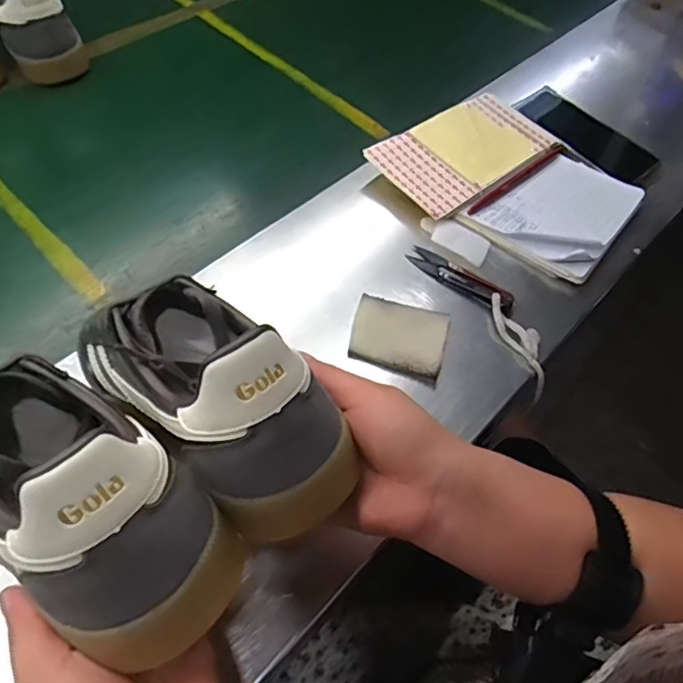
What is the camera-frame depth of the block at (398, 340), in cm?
46.8
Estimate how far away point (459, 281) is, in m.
0.500
